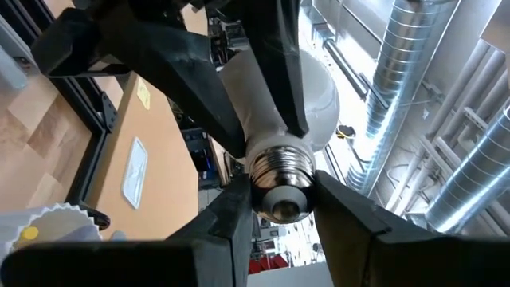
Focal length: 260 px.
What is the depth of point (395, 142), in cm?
346.7
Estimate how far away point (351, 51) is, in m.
3.839
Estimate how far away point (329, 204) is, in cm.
8.0
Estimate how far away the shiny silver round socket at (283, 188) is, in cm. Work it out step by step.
Real span ≈ 3.0 cm
Endpoints: (278, 147), (288, 223)
Span in the image = √((288 - 278)² + (223 - 147)²) = 77 px
Distance = focal length · real span / span in the image = 260 · 3.0 / 77 = 10.1 cm
